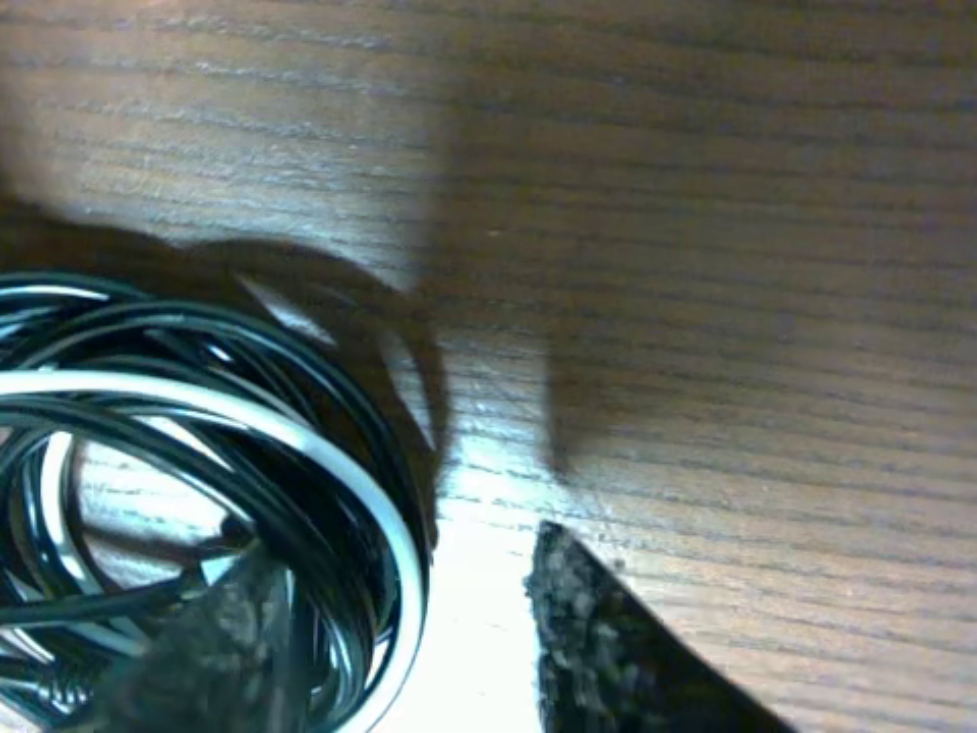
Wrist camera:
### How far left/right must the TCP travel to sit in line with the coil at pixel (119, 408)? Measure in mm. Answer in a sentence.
For the fingers to line up with the coil at pixel (119, 408), the hand should shift 40 mm to the left.

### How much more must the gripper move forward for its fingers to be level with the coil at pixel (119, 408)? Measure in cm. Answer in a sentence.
Moving straight along its axis, the tool tip reaches the level of the coil at pixel (119, 408) after 1.2 cm.

